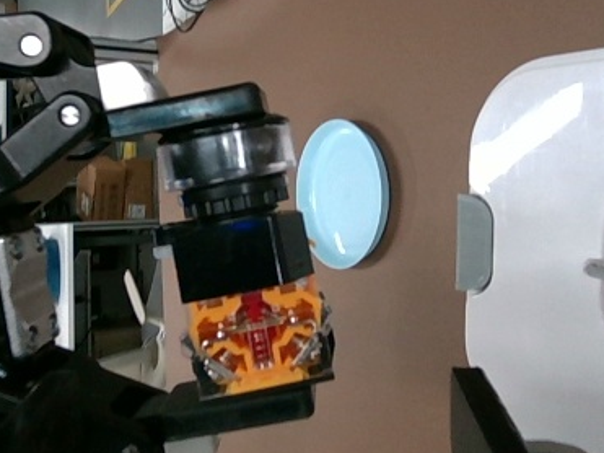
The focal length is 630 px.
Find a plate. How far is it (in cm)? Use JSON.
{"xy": [341, 181], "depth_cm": 77.5}
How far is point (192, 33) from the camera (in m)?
1.211
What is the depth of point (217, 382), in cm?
14.3
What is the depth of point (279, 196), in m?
0.143
